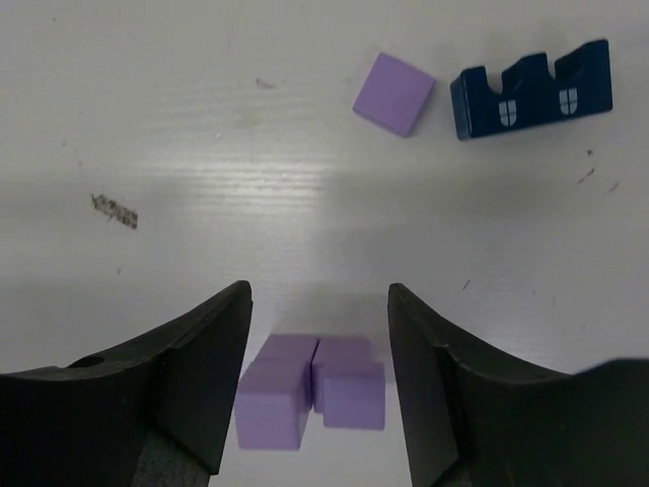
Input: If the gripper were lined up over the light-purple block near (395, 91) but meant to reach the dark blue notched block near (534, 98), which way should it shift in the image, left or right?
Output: Right.
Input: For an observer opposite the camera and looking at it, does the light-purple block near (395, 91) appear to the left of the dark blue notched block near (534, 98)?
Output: No.
